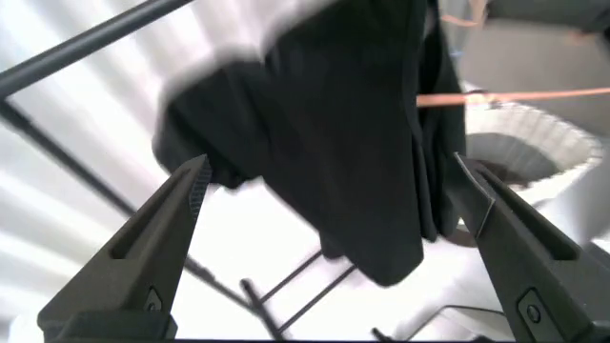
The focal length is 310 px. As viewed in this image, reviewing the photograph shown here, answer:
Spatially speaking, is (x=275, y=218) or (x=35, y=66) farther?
(x=275, y=218)

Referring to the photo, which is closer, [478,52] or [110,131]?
[110,131]

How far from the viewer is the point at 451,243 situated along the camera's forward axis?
1225 mm

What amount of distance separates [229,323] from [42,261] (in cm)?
74.9

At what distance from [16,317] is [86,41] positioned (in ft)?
4.844

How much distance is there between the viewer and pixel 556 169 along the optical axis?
99.0cm

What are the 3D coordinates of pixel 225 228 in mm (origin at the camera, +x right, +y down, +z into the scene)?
(-381, 268, 1504)

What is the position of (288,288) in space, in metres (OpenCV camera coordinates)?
(-0.063, 0.475, 1.272)

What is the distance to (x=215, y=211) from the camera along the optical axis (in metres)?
1.529

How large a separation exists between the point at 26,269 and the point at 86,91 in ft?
2.460

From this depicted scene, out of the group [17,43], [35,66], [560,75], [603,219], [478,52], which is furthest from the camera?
[478,52]

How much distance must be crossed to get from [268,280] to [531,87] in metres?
1.529

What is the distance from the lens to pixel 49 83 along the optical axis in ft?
2.797

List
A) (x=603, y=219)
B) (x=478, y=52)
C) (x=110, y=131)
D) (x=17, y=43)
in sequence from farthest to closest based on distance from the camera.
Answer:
(x=478, y=52), (x=603, y=219), (x=110, y=131), (x=17, y=43)

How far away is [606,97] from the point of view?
1.247 meters

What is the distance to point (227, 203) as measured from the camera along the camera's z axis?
61.17 inches

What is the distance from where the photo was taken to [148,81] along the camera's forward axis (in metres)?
1.004

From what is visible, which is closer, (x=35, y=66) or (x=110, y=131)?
(x=35, y=66)

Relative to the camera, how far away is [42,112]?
2.907 feet

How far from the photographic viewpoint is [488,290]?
110.5cm

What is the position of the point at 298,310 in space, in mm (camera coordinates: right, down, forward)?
(-19, 537, 1206)

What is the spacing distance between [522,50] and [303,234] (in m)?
1.336

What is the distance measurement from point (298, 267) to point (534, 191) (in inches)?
34.72
